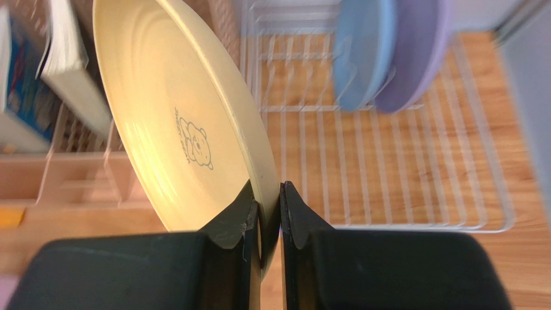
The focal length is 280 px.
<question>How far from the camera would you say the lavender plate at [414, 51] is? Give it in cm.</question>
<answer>35.5</answer>
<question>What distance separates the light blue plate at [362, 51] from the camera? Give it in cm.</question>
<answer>37.1</answer>
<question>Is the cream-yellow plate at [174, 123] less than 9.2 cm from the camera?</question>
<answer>no</answer>
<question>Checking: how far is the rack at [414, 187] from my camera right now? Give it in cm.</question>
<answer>43.0</answer>
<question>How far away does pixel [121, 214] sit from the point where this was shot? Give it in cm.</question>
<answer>43.2</answer>
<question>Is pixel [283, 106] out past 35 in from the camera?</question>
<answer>no</answer>
